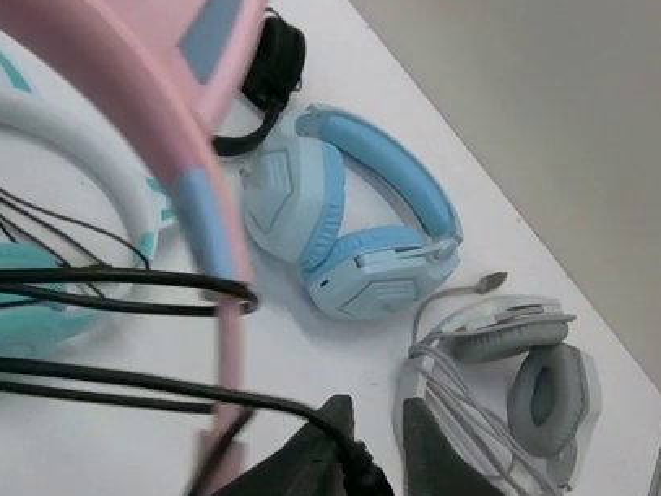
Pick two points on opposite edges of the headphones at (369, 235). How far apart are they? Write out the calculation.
Actual size ≈ 18.0 cm
Edge pixels: (273, 133), (426, 295)
Size in the image = √((426 - 273)² + (295 - 133)²) = 223 px
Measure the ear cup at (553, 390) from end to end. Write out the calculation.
Actual size ≈ 10.8 cm
Edge pixels: (526, 450), (573, 348)
Size in the image = √((573 - 526)² + (450 - 348)²) = 112 px
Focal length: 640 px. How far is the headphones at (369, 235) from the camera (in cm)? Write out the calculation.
Distance from the camera = focal length × actual size / size in the image = 640 × 18.0 / 223 = 51.7 cm
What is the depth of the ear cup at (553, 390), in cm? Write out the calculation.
Distance from the camera = focal length × actual size / size in the image = 640 × 10.8 / 112 = 61.7 cm
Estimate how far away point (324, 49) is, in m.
0.682
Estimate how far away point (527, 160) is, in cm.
75.3
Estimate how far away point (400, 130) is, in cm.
71.1
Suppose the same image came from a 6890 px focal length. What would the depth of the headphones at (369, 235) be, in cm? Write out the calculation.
Distance from the camera = focal length × actual size / size in the image = 6890 × 18.0 / 223 = 556.1 cm
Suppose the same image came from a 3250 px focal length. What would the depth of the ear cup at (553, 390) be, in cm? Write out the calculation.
Distance from the camera = focal length × actual size / size in the image = 3250 × 10.8 / 112 = 313.4 cm
